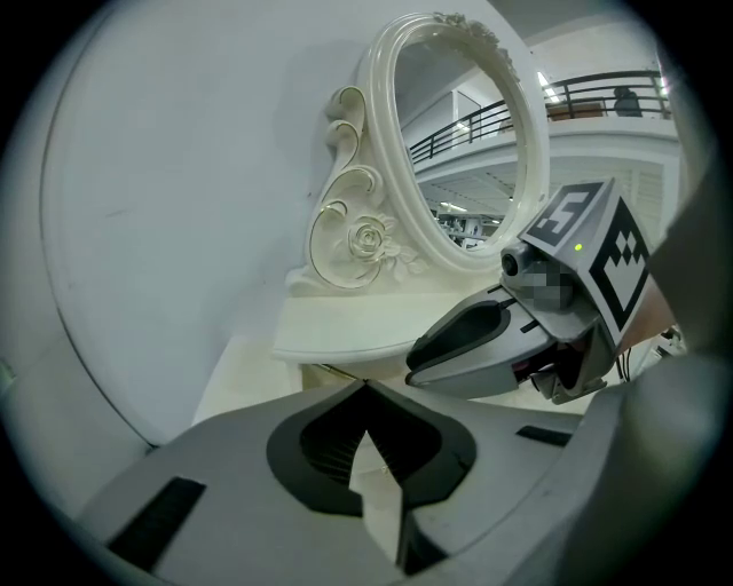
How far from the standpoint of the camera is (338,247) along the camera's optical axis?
25.0cm

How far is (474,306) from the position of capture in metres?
0.140

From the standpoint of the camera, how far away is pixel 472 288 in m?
0.371

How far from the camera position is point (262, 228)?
0.236 metres

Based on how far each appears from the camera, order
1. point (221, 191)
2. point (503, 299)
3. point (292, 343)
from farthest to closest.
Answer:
point (221, 191) → point (292, 343) → point (503, 299)

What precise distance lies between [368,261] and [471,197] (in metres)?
4.887

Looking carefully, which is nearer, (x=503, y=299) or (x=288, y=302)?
(x=503, y=299)

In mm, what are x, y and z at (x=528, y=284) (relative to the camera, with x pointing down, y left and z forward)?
(-6, -115, 97)

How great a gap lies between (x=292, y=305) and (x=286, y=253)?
8.6 centimetres

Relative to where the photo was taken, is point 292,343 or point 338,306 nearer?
point 292,343

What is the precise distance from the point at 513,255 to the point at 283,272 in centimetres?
29.6

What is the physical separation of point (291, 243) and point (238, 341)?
0.662 feet

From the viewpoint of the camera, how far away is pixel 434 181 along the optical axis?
3573 mm

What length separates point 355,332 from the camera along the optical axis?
0.642ft

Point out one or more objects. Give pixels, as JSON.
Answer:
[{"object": "oval mirror", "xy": [458, 139]}]

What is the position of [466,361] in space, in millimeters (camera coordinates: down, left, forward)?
(43, -63, 96)

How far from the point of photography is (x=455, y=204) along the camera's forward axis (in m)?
4.014

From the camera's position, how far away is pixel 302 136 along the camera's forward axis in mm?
202
